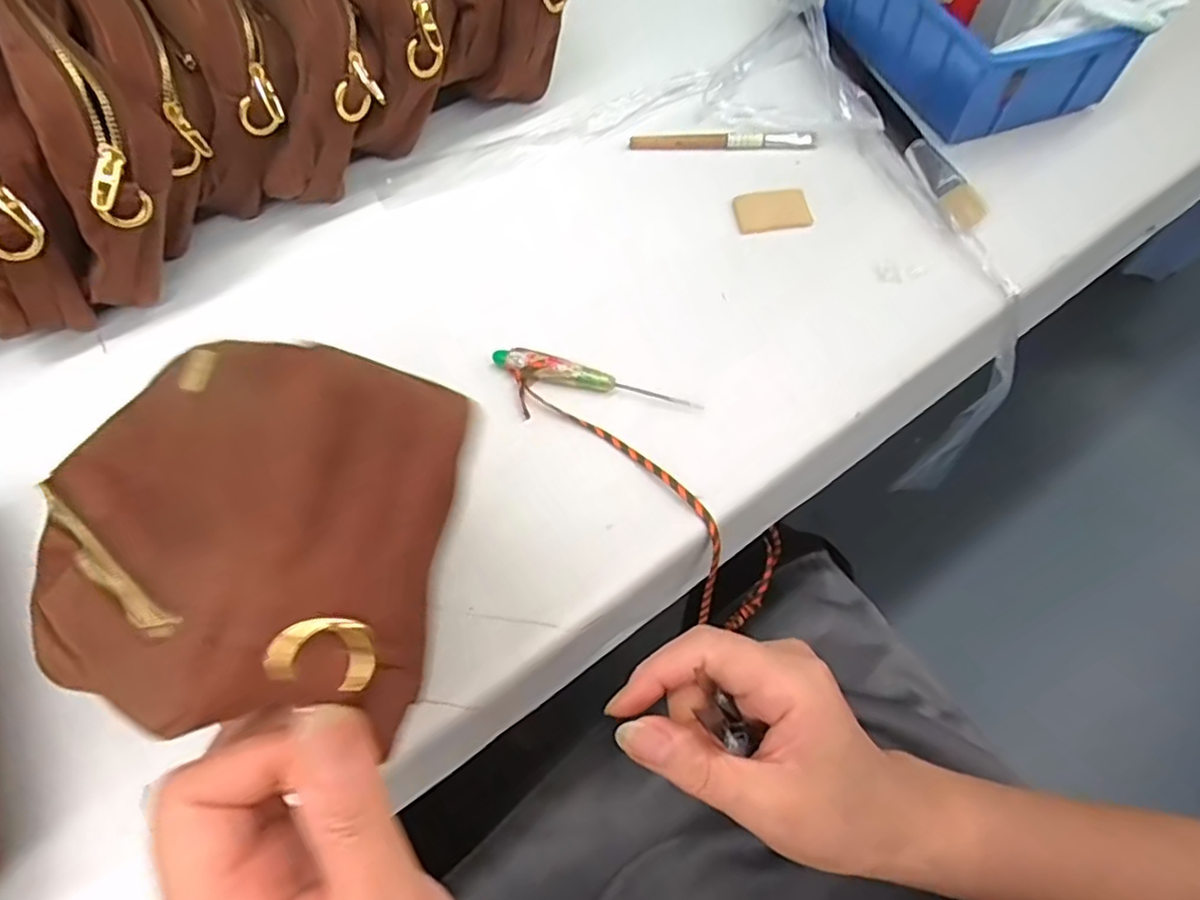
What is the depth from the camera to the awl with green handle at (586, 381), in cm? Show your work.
Edge pixels: (492, 355), (702, 408)
True span across the line of sight: about 11.8 cm
Span in pixels = sqrt((702 - 492)^2 + (408 - 355)^2) = 217 px
Focal length: about 660 px
Distance from the camera = focal length * true span / span in pixels = 660 * 11.8 / 217 = 35.9 cm
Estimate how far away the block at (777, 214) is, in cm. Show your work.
Edge pixels: (734, 215), (808, 205)
True span across the line of sight: about 4.8 cm
Span in pixels = sqrt((808 - 734)^2 + (215 - 205)^2) = 75 px
Distance from the camera = focal length * true span / span in pixels = 660 * 4.8 / 75 = 42.2 cm
